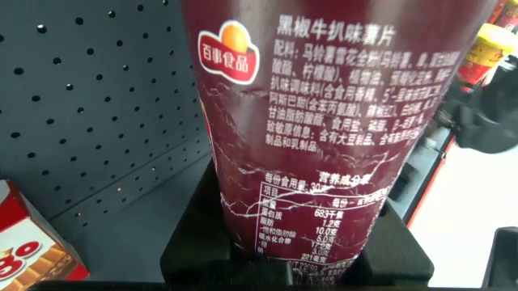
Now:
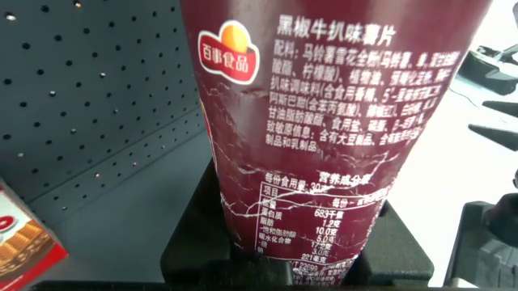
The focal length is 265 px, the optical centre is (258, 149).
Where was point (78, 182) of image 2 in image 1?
[100, 197]
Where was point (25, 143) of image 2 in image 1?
[49, 160]
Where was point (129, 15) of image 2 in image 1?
[163, 26]
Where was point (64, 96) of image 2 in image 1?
[91, 111]
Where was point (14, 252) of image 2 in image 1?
[36, 276]
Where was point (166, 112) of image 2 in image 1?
[192, 125]
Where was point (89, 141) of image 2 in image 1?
[113, 156]
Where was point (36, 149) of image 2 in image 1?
[61, 166]
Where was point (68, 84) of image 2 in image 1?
[96, 99]
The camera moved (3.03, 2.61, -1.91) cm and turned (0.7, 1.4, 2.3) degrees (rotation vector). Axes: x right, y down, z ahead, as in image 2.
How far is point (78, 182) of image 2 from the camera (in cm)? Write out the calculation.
In image 1: (100, 197)
Lens distortion: small
With the camera's turn undone = (100, 197) rotated by (-0.7, -1.4, -2.3) degrees = (93, 208)
Parallax in y = 208 − 182 = 26 px
Pixels from centre = 208 − 149 = 59 px
Depth = (focal length × move down − pixels from centre × move ahead) / parallax = (265 × 2.61 − 59 × (-1.91)) / 26 = (691.65 − (-112.69)) / 26 = 804.34 / 26 = 30.9 cm
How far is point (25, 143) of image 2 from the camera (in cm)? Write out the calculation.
In image 1: (49, 160)
Lens distortion: small
With the camera's turn undone = (49, 160) rotated by (-0.7, -1.4, -2.3) degrees = (39, 172)
Parallax in y = 172 − 143 = 29 px
Pixels from centre = 172 − 149 = 23 px
Depth = (focal length × move down − pixels from centre × move ahead) / parallax = (265 × 2.61 − 23 × (-1.91)) / 29 = (691.65 − (-43.93)) / 29 = 735.58 / 29 = 25.4 cm
